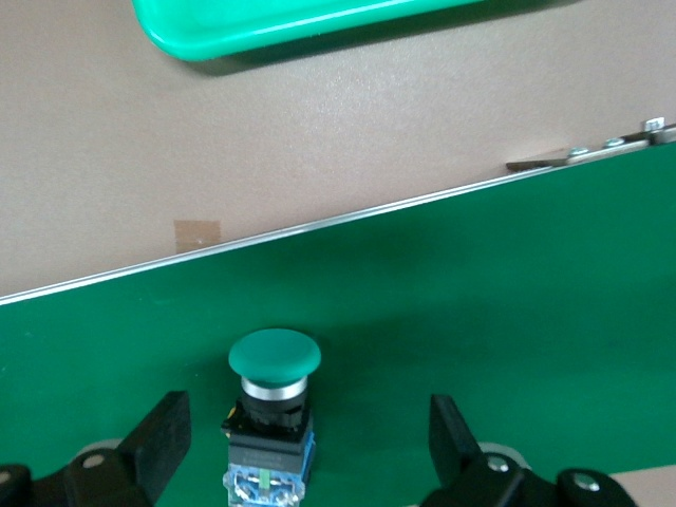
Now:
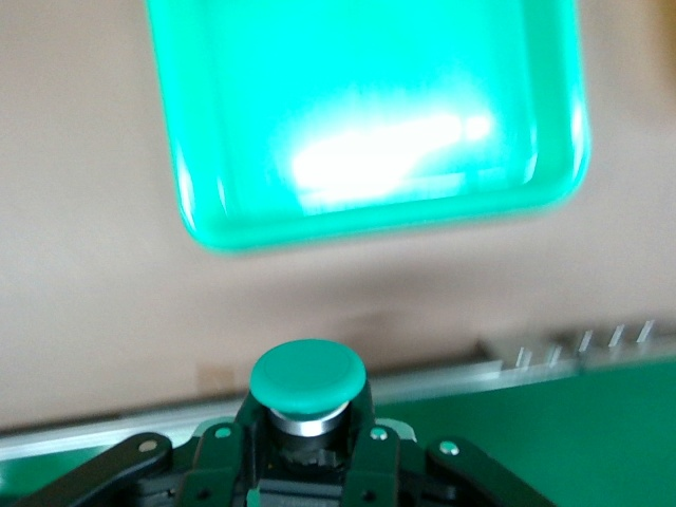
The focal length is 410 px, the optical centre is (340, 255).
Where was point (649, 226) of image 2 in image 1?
out of view
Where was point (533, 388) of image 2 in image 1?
[599, 168]
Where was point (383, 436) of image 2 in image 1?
on the gripper
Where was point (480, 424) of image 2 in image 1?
[531, 219]
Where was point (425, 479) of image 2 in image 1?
on the gripper
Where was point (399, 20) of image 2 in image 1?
out of view
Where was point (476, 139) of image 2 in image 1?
out of view
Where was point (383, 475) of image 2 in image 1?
on the gripper
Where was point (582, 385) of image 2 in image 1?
[659, 159]
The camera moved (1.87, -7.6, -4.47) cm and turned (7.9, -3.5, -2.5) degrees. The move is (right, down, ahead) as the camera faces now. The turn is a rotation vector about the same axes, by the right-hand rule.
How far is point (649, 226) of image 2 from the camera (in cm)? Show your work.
In image 1: out of view, so can't triangulate
Depth ≈ 25.6 cm
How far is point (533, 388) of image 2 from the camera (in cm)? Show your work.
In image 1: (599, 168)
Lens distortion: small
Without the rotation = (599, 168) rotated by (-7.9, 3.5, 2.5) degrees = (633, 235)
Disparity in y = 235 - 388 = -153 px
Pixels from centre = 235 - 255 = -20 px
Depth = (focal length * move down - pixels from centre * move ahead) / disparity = (410 * (-7.6) - (-20) * (-4.47)) / (-153) = (-3116 - 89.4) / (-153) = -3205.4 / (-153) = 21.0 cm
